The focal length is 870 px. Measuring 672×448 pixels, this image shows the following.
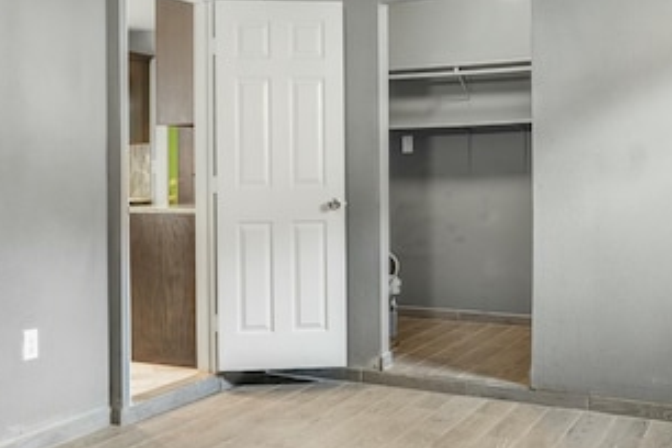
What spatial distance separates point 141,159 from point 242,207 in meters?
2.26

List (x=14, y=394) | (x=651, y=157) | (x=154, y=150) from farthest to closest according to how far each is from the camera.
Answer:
(x=154, y=150) > (x=651, y=157) > (x=14, y=394)

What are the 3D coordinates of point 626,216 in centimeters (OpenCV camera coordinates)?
(140, -4, 437)

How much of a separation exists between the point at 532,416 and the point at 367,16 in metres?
2.31

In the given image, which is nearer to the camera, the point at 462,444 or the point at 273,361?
the point at 462,444

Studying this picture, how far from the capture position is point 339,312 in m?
4.93

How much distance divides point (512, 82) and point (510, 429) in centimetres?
300

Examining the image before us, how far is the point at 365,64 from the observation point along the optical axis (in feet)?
16.3

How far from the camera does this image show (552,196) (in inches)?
179

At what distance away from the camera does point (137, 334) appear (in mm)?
5127

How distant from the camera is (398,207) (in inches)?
274

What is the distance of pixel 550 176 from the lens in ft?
14.9

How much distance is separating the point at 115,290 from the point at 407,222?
3300 mm

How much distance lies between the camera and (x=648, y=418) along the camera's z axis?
4314 millimetres

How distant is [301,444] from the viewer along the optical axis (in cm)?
381

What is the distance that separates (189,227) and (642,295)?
2.39m

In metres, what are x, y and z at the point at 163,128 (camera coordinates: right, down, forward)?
(-1.20, -0.67, 5.97)

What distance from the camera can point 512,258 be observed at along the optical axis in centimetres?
656

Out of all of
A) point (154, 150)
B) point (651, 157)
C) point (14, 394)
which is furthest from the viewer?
point (154, 150)

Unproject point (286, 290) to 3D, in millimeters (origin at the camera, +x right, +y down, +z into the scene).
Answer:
(-278, 366, 4840)

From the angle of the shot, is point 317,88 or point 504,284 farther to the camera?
point 504,284

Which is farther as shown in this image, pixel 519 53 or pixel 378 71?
pixel 519 53

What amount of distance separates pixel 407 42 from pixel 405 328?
6.81 ft
